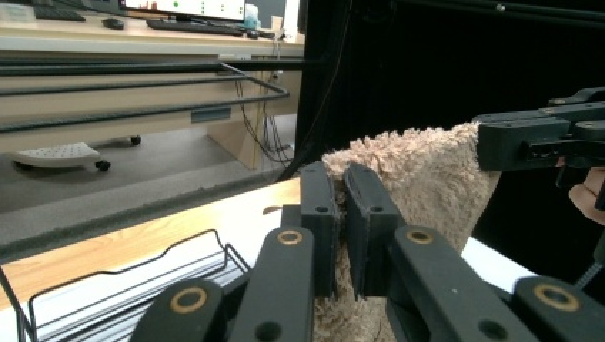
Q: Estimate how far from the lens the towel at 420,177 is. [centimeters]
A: 13.6 centimeters or so.
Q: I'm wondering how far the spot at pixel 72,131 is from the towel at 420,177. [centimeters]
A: It's about 142.6 centimeters.
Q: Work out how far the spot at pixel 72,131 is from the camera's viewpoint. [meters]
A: Depth: 1.191 meters.
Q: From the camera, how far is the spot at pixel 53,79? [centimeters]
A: Somewhere near 107.3 centimeters.
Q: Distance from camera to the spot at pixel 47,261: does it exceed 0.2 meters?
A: yep
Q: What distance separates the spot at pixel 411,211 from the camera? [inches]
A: Somewhere near 5.6 inches.
